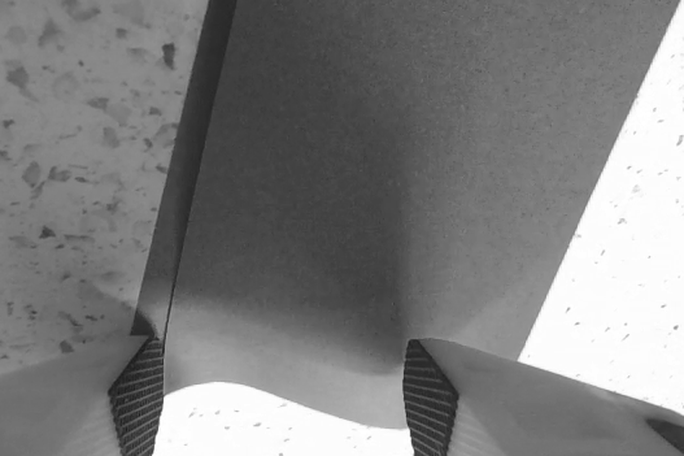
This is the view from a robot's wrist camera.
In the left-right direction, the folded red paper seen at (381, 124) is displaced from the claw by 1.7 centimetres right.
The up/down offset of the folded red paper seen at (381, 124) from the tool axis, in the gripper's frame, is 4.0 centimetres up.
